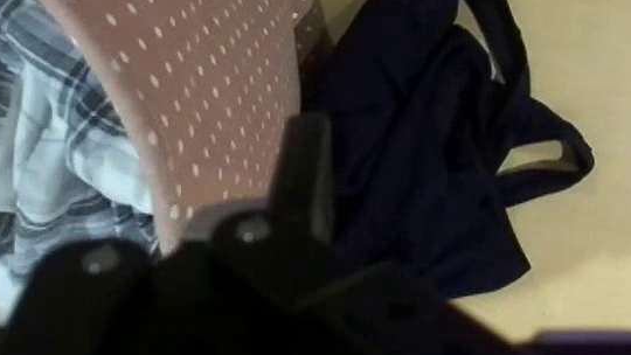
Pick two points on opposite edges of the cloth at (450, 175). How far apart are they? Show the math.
Physical size ~ 25.3 cm
Edge pixels: (360, 9), (509, 282)
Size in pixels = sqrt((509 - 360)**2 + (282 - 9)**2) = 311 px
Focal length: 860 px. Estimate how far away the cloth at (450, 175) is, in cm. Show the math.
Depth = focal length * physical size / size in pixels = 860 * 25.3 / 311 = 70.0 cm
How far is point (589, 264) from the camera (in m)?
0.777
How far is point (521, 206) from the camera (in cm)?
76.6
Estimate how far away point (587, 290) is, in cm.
78.3
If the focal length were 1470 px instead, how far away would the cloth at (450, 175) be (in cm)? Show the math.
Depth = focal length * physical size / size in pixels = 1470 * 25.3 / 311 = 119.6 cm
